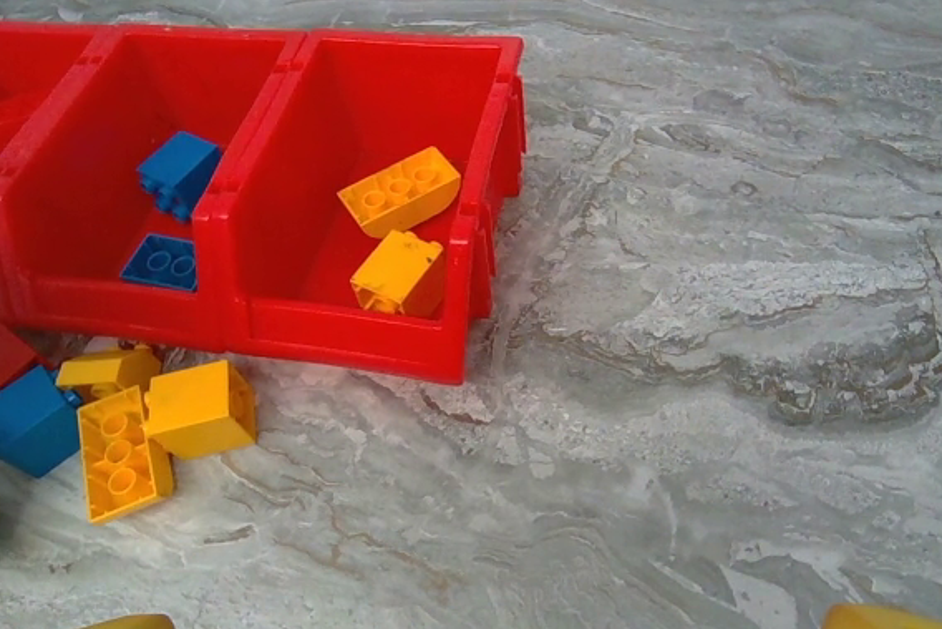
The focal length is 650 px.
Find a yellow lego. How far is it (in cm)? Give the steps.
Pixel: (408, 193)
Endpoints: (356, 219), (455, 169)
Apparent size = sqrt((455 - 356)^2 + (219 - 169)^2) = 111 px
Actual size: about 6.3 cm
Depth = focal length * actual size / apparent size = 650 * 6.3 / 111 = 36.9 cm
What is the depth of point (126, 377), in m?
0.319
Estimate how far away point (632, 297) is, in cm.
34.4
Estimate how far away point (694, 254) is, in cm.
35.4
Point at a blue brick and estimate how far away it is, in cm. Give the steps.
Pixel: (29, 422)
Endpoints: (8, 385), (58, 461)
Apparent size = sqrt((58 - 8)^2 + (461 - 385)^2) = 91 px
Actual size: about 4.3 cm
Depth = focal length * actual size / apparent size = 650 * 4.3 / 91 = 30.7 cm
